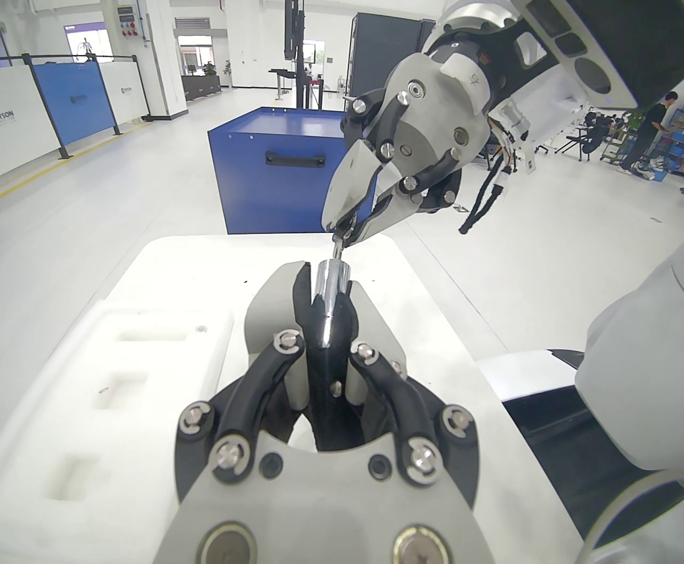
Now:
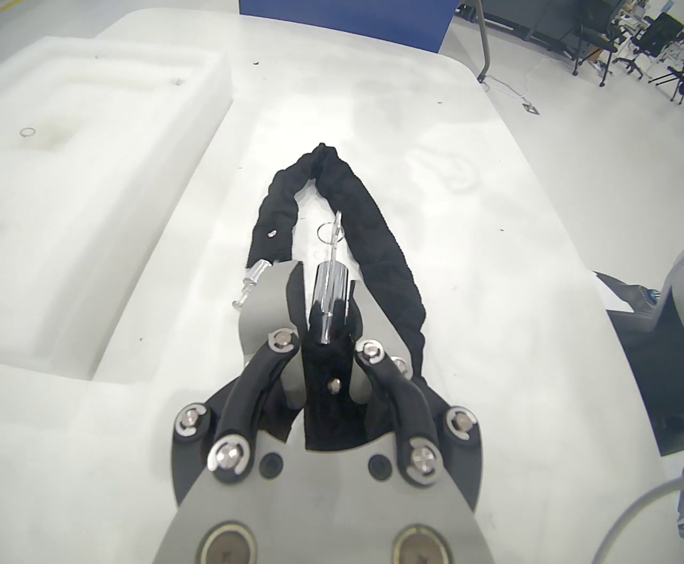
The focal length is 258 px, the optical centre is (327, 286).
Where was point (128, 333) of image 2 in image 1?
hidden
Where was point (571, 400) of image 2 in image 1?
[498, 518]
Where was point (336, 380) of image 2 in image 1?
moved
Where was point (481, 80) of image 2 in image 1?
hidden
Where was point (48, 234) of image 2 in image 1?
[146, 478]
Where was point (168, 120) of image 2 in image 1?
[203, 372]
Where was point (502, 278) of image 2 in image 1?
hidden
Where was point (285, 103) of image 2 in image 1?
hidden
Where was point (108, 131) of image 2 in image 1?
[165, 384]
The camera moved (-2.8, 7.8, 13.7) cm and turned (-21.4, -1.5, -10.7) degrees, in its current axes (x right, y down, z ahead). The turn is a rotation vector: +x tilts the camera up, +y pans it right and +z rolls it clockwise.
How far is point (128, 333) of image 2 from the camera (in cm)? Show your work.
Same point in image 1: hidden, so can't triangulate
Depth by eye ≈ 14.3 cm
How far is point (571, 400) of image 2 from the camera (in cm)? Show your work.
Same point in image 1: (498, 518)
Lens distortion: too large to triangulate
Depth by eye ≈ 16.5 cm
